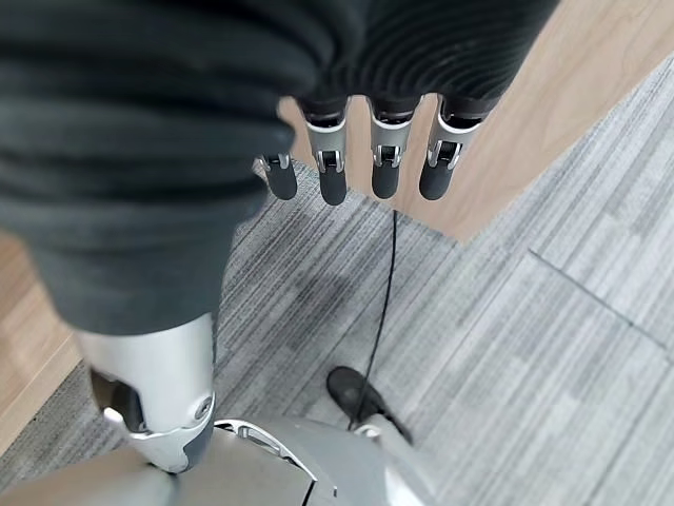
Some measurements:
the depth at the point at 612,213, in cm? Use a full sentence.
In this image, the depth of the point at 612,213 is roughly 63.5 cm.
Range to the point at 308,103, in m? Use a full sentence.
The distance from the camera to the point at 308,103 is 0.108 m.
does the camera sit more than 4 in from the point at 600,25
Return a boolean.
True
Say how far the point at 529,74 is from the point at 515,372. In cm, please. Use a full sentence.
The distance of the point at 529,74 from the point at 515,372 is about 49.9 cm.
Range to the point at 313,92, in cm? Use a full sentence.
The range from the camera to the point at 313,92 is 7.1 cm.
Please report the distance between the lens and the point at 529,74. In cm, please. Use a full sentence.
The estimated depth of the point at 529,74 from the camera is 26.6 cm.
